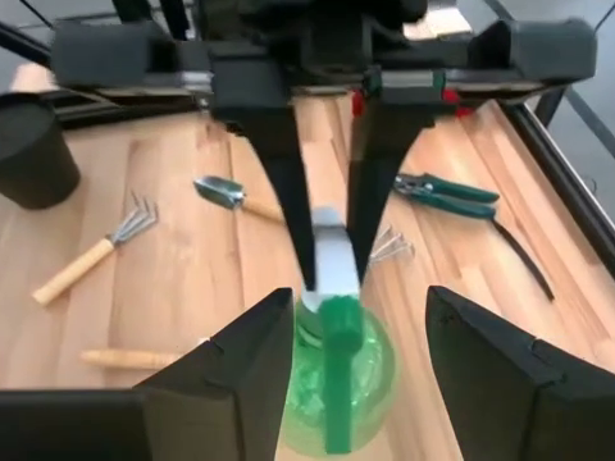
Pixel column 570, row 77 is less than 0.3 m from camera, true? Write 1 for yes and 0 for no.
1
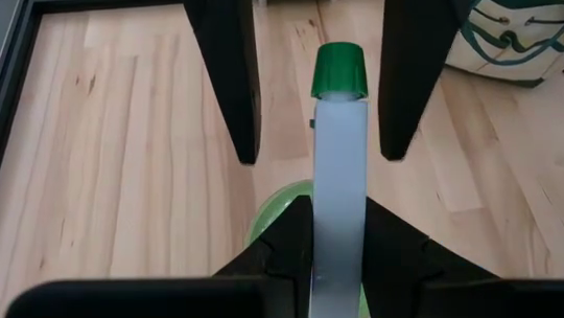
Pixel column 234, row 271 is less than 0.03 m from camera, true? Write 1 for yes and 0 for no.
0
